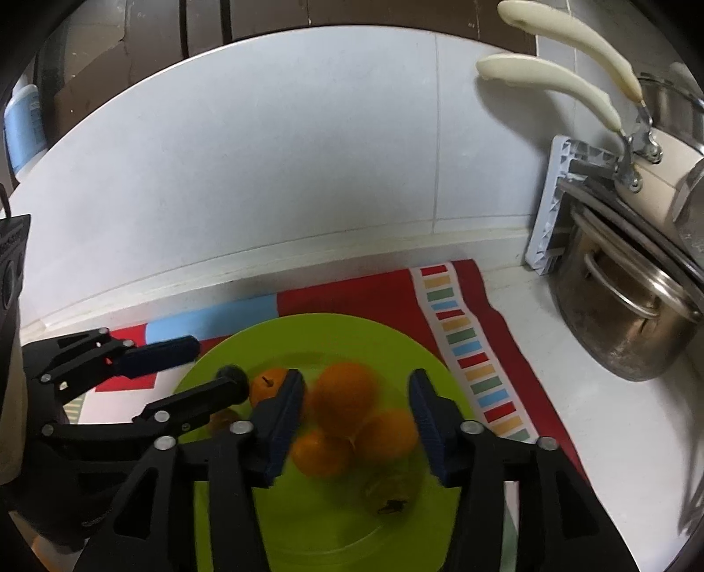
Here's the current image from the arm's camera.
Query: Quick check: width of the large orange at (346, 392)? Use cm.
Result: 3.7 centimetres
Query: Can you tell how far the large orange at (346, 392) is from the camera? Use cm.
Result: 15.2 centimetres
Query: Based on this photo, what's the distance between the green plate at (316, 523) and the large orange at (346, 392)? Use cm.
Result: 8.6 centimetres
